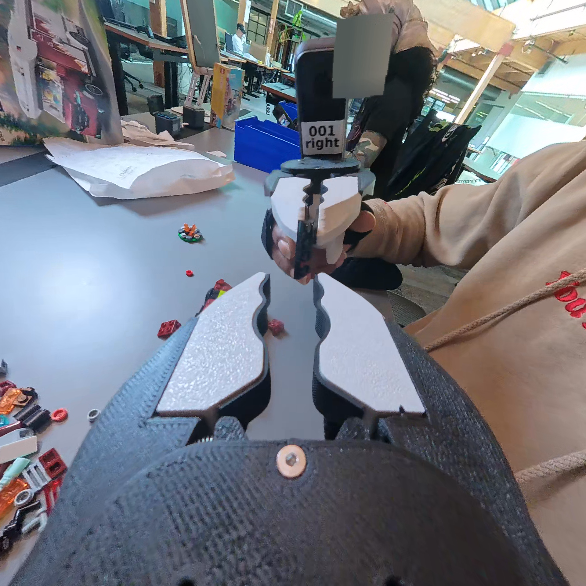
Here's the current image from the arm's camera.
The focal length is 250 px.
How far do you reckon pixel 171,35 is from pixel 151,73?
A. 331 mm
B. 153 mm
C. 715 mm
C

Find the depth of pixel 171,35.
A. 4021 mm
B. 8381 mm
A

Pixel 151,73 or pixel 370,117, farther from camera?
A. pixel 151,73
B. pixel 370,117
A

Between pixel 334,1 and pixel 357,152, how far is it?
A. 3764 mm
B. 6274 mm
B

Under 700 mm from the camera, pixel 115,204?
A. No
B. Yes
B

